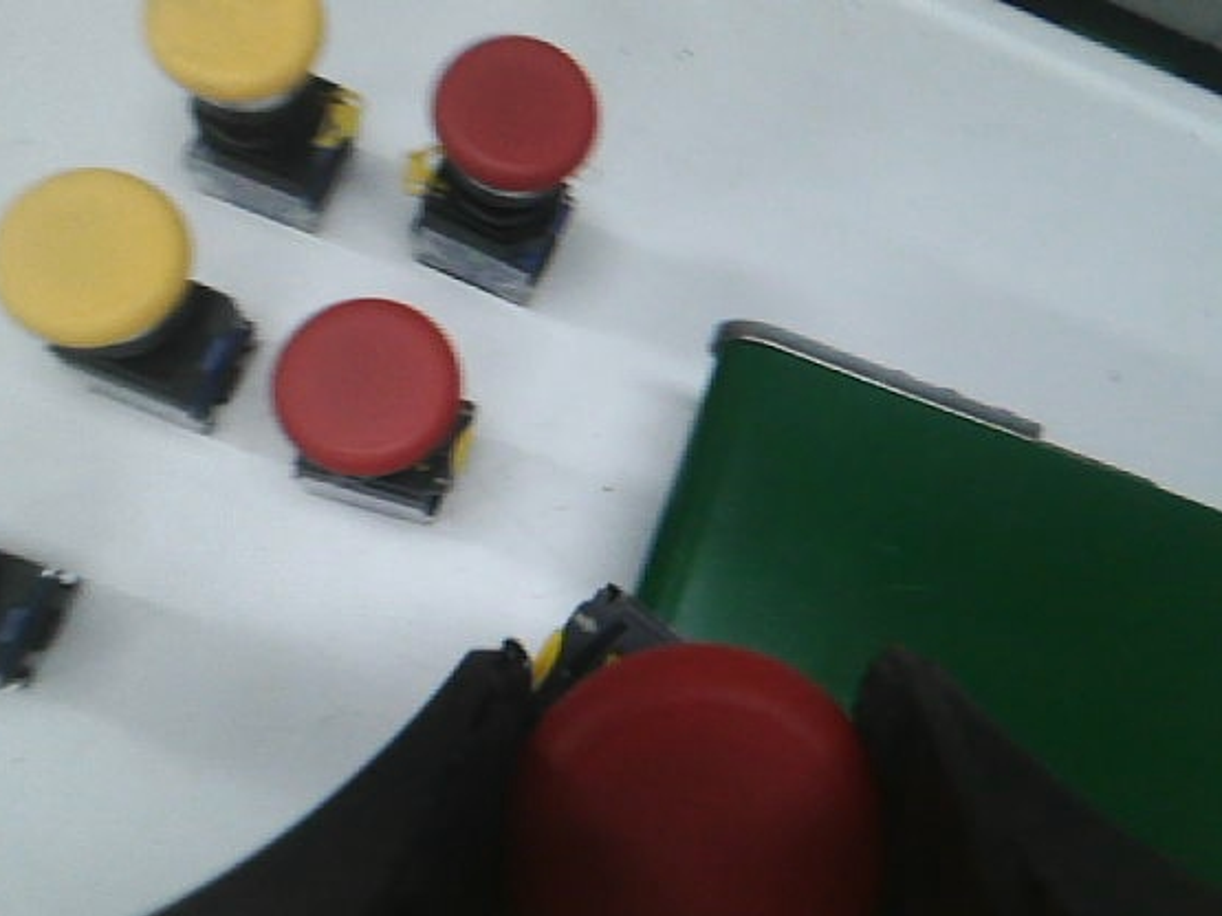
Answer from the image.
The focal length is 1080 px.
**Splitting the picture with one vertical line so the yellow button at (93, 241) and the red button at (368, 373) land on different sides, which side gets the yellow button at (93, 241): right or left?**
left

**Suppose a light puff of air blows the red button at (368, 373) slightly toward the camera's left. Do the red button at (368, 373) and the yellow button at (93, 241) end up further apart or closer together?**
closer together

